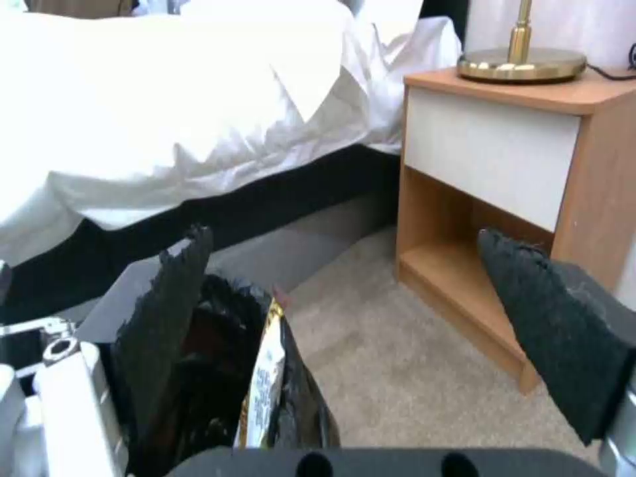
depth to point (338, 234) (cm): 104.7
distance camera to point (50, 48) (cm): 48.4
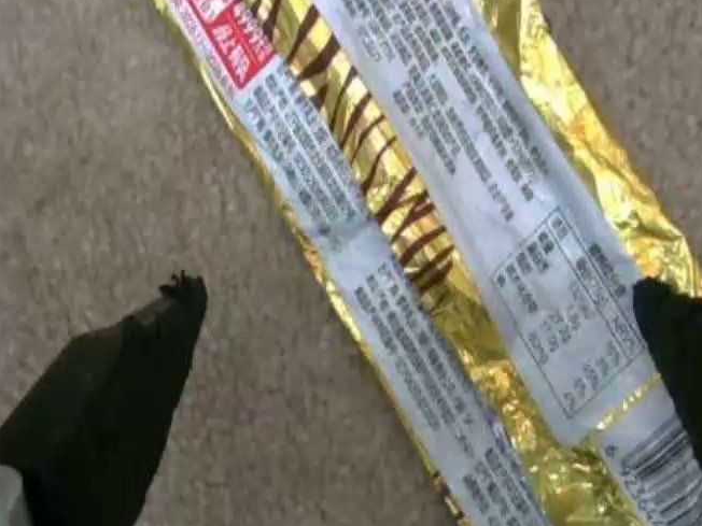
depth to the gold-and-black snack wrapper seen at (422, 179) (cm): 12.4
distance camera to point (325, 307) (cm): 13.3
